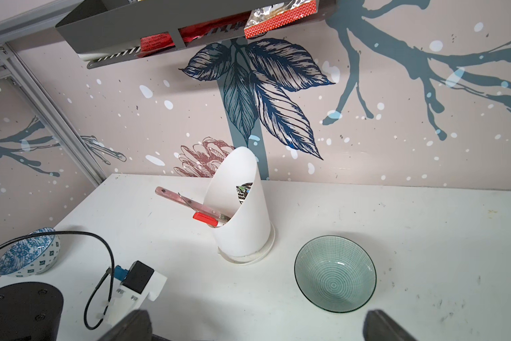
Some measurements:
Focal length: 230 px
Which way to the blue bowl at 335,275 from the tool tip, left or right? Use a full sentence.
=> Horizontally, the blue bowl at 335,275 is offset from the gripper to the right.
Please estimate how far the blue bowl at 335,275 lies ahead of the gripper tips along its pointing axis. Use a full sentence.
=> Looking down the gripper's axis, the fingertips are behind the blue bowl at 335,275 by 0.205 metres.
